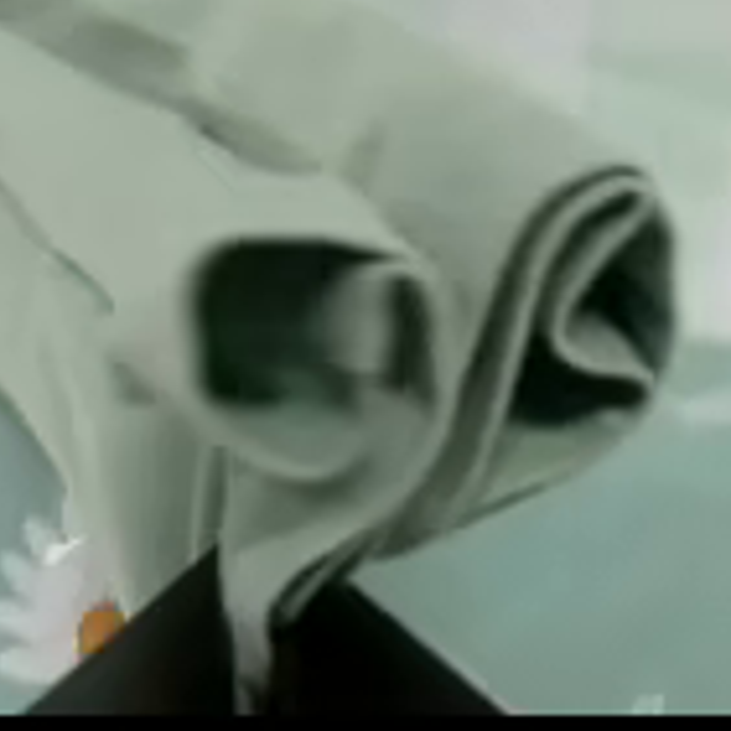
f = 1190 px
The camera is separated from point (629,106) by 12.8 inches.
Judging by eye, point (432,588) is 14.9 inches from the camera.
The z-distance from the camera to point (432,629) is 15.0 inches.
From the viewpoint of this photo, point (593,54) is 12.9 inches away.
In camera coordinates, point (386,23) has a depth of 13.7 inches.
